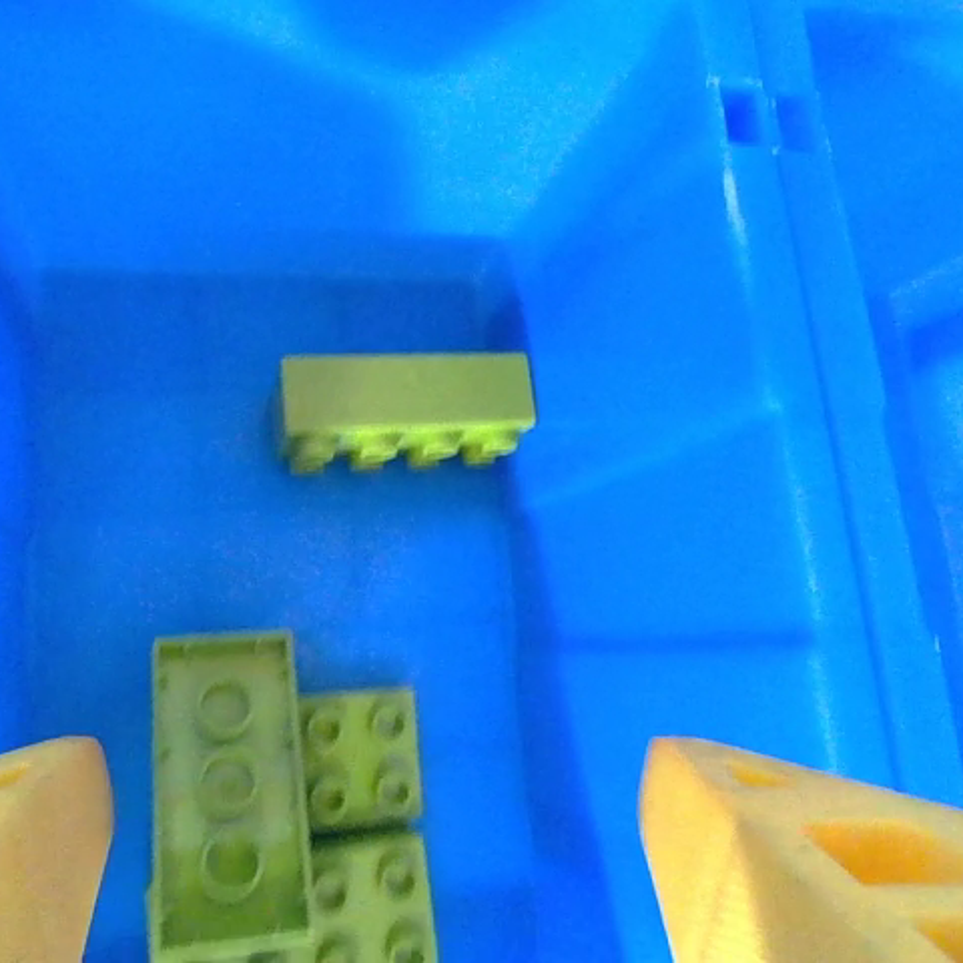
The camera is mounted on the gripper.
<question>Would a line sliding down from the top of the photo reach the lime green lego @ (x=372, y=410) before the lime green brick @ (x=229, y=833)?</question>
<answer>yes</answer>
<question>With col = 1 - int(2 * x / width), which index would the lime green brick @ (x=229, y=833) get, column 1 or column 0?</question>
<answer>column 1</answer>
<question>Scanning sideways across the image, starting from which edge, right or left, would the lime green brick @ (x=229, y=833) turn up sooner?</question>
<answer>left</answer>
